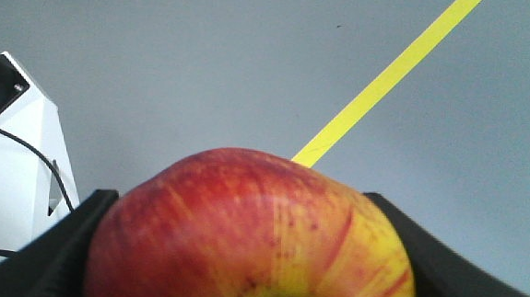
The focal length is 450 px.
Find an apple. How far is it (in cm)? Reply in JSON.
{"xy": [238, 248], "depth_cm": 8.3}
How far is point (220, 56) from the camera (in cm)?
149.6
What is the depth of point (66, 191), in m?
0.499
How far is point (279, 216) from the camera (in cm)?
8.6
